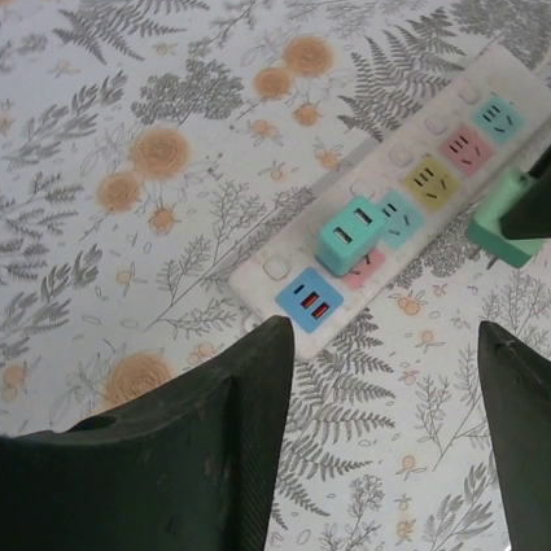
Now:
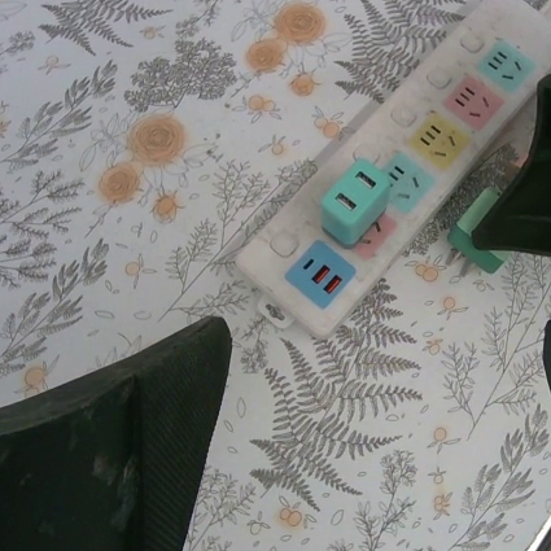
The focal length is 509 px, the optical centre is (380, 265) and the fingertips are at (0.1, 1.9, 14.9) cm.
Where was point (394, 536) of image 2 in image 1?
out of view
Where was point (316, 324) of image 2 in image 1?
[301, 348]
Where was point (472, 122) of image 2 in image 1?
[463, 169]
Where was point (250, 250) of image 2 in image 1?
[244, 271]
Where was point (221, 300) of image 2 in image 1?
[208, 315]
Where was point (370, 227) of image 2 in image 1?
[360, 260]
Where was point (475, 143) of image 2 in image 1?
[464, 188]
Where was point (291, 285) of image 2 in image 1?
[279, 308]
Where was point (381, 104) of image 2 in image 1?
[380, 142]
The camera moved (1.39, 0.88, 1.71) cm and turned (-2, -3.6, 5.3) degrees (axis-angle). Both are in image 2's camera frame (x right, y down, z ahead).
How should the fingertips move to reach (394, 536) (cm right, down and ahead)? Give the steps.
Match in image 1: out of view, so can't triangulate
Depth by eye ≈ 32.0 cm
Right of the camera ≈ 0.9 cm
Down from the camera ≈ 17.2 cm
From the fingertips = (right, down, depth) − fingertips = (0.9, 17.2, 32.0) − (0.1, 1.9, 14.9) = (0.8, 15.3, 17.1) cm
Between the fingers? no
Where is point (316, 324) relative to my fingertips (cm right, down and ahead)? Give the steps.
Match in image 1: (301, 348)
Lens distortion: small
Without the rotation = (301, 348) rotated by (2, 3.6, -5.3) degrees = (341, 335)
Parallax in x = 341 − 316 = 25 px
Pixels from centre = 341 − 380 = -39 px
Depth = (focal length × move right − pixels from centre × move ahead) ÷ parallax = (509 × 1.39 − (-39) × 1.71) ÷ 25 = (707.51 − (-66.69)) ÷ 25 = 774.2 ÷ 25 = 31.0 cm
Right of the camera = (x − centre x) × depth ÷ focal length = (316 − 380) × 31.0 ÷ 509 = -3.9 cm
Down from the camera = (y − centre y) × depth ÷ focal length = (324 − 265) × 31.0 ÷ 509 = 3.6 cm
From the fingertips = (right, down, depth) − fingertips = (-3.9, 3.6, 31.0) − (0.1, 1.9, 14.9) = (-4.0, 1.7, 16.1) cm
Between the fingers? no
